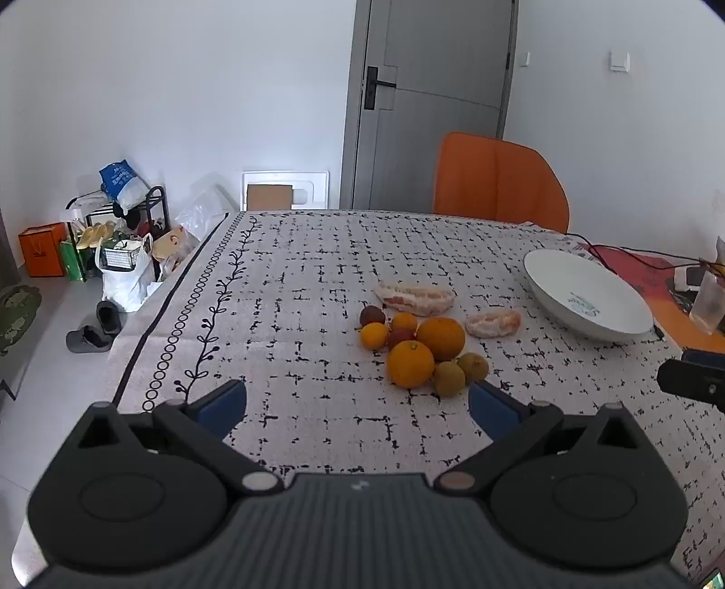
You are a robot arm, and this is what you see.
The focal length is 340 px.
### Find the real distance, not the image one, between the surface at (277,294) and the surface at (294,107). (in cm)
148.1

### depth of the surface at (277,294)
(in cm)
34.6

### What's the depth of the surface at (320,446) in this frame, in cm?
20.7

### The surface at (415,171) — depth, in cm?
169.4

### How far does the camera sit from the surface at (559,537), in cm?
3.8

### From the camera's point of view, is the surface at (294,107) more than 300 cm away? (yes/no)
No

